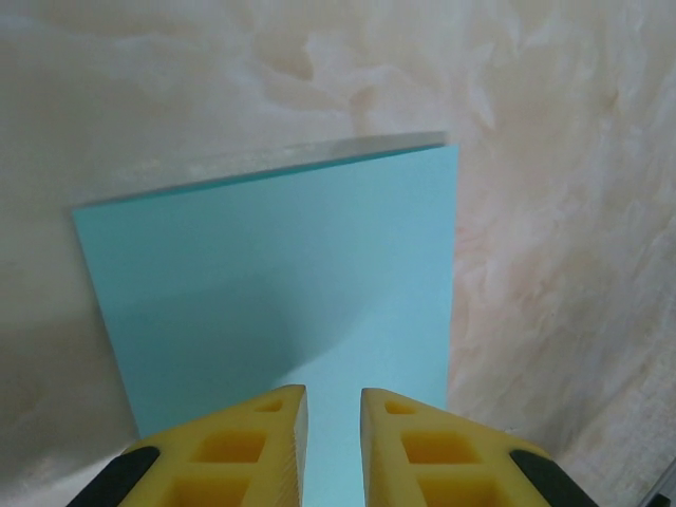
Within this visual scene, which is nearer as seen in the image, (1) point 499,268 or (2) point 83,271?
(2) point 83,271

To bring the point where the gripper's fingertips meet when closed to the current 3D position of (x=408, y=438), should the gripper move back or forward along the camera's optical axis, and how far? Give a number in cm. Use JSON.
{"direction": "back", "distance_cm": 2.4}

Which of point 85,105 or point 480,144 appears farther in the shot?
point 480,144

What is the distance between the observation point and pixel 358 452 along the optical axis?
0.439ft

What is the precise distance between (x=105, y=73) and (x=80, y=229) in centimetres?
2.8

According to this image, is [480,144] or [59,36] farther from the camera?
[480,144]

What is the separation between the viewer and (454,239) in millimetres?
136

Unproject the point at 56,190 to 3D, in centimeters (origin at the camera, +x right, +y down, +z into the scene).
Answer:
(-4.8, -1.2, 7.2)

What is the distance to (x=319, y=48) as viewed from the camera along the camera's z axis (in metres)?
0.09

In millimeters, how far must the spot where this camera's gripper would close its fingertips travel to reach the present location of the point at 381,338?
38

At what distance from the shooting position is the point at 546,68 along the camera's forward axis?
0.468 ft

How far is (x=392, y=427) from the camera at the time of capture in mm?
71

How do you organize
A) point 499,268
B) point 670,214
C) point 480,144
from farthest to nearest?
point 670,214 → point 499,268 → point 480,144

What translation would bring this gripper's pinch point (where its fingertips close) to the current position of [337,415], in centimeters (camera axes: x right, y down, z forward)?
(0.1, 1.3, 3.1)

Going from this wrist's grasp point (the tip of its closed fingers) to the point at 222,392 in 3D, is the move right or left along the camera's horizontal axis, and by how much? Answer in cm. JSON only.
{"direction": "left", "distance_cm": 2.7}

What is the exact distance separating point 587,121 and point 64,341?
192mm

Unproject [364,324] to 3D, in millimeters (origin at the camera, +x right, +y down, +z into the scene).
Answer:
(10, 20, 122)

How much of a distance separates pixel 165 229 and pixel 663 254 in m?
0.30

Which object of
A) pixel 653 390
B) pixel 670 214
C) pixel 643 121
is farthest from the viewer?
pixel 653 390

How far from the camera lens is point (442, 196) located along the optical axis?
127 millimetres

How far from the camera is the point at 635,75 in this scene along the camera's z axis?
180 millimetres

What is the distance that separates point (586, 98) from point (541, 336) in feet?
0.34

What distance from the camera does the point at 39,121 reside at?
0.07 meters

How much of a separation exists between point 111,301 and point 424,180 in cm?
8.6

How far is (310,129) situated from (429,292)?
67 millimetres

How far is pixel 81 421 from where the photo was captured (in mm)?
83

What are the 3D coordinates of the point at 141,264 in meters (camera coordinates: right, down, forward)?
(-0.038, 0.002, 0.082)
